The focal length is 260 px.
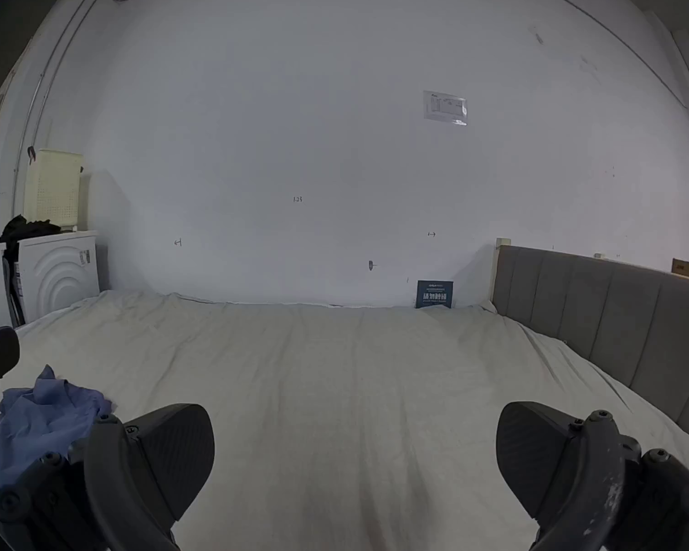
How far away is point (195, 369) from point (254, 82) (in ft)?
4.23

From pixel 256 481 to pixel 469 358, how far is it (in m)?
0.56

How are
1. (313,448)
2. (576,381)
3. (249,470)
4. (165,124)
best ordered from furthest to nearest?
(165,124), (576,381), (313,448), (249,470)

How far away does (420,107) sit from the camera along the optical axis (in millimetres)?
1032

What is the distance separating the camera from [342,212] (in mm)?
1130

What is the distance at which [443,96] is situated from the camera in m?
1.01

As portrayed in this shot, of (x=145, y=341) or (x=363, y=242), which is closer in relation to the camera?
(x=145, y=341)

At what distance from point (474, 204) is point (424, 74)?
2.330 ft

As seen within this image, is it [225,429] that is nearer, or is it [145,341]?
[225,429]

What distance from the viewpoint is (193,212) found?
1139mm

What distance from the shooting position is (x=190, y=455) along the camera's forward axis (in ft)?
0.20

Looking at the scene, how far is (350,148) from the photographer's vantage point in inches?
42.52

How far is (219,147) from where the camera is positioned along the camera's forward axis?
42.63 inches

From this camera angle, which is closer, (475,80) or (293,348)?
(293,348)

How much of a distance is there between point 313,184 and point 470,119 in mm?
840

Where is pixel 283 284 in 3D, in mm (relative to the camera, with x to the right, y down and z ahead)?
(-283, 40, 1183)

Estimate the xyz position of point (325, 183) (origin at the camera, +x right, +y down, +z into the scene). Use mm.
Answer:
(-87, -409, 1110)

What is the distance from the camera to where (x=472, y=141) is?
3.453 feet

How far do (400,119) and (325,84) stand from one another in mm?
398

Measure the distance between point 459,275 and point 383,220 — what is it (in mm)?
453

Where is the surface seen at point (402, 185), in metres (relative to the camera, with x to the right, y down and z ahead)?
(0.256, -0.406, 1.103)

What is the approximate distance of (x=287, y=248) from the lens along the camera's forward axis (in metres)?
1.16

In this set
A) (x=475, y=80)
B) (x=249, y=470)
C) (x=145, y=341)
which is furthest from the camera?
(x=475, y=80)
